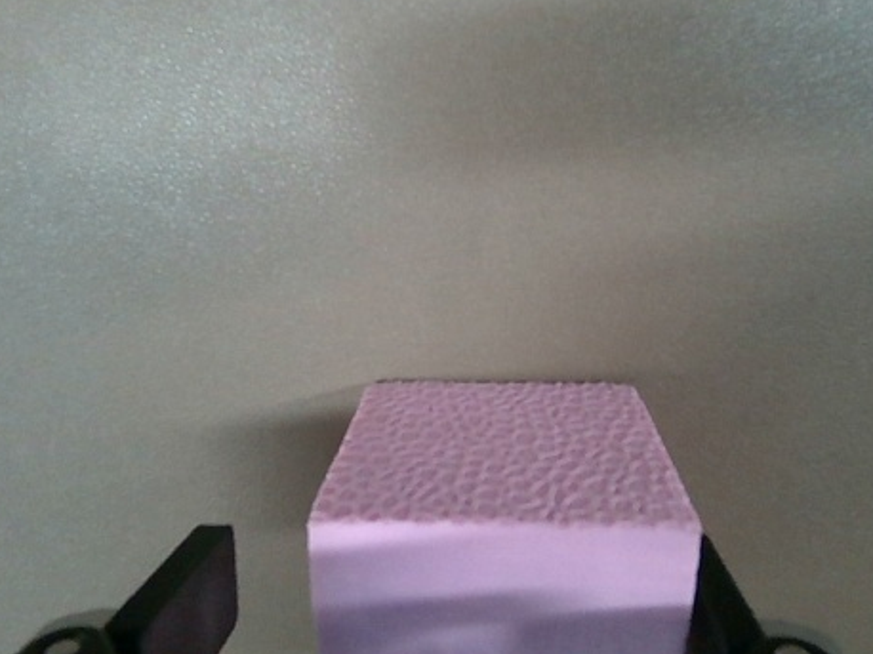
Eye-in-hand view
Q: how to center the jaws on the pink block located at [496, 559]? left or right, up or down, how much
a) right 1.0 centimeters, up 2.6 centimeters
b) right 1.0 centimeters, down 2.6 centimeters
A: a
